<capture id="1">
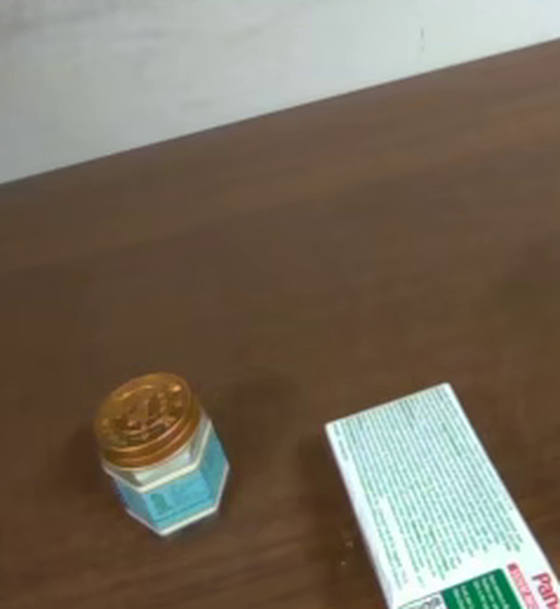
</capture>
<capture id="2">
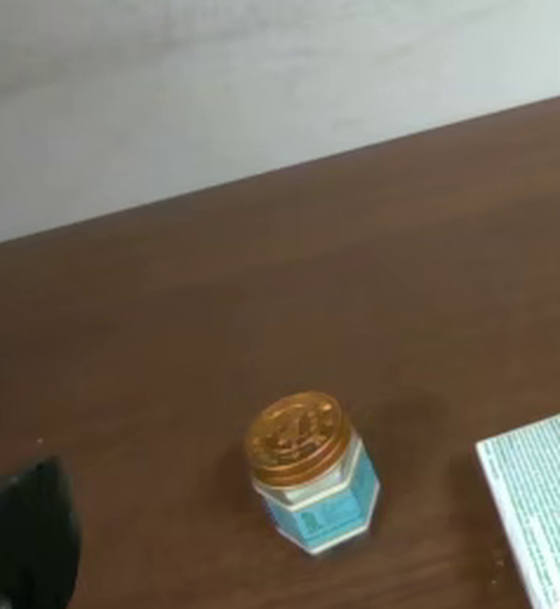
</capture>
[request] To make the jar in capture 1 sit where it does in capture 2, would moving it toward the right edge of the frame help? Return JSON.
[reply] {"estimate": "yes"}
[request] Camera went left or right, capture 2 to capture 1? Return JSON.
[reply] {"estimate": "right"}
